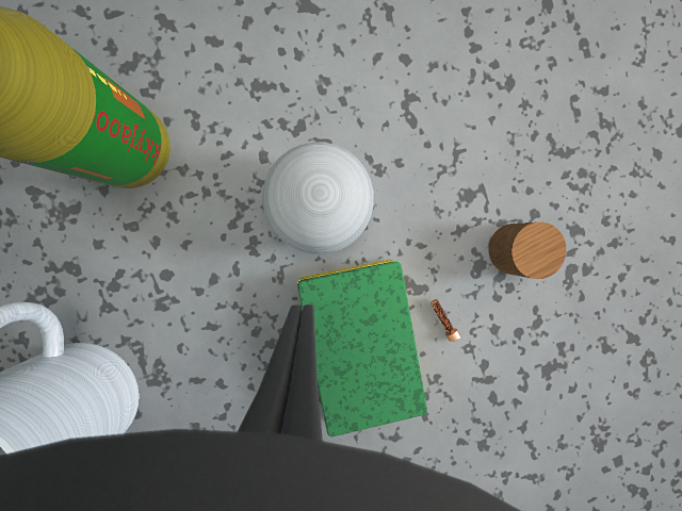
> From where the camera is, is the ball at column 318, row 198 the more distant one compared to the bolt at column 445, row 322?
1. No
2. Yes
1
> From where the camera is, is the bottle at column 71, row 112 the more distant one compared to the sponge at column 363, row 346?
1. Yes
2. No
2
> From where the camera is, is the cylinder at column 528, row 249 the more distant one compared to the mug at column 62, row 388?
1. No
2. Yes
2
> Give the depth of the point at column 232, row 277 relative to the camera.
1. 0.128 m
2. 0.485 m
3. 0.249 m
3
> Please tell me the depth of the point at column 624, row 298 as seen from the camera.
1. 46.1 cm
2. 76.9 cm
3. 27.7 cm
3
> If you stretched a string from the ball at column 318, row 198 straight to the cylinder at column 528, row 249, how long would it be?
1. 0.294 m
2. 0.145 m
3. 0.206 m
2
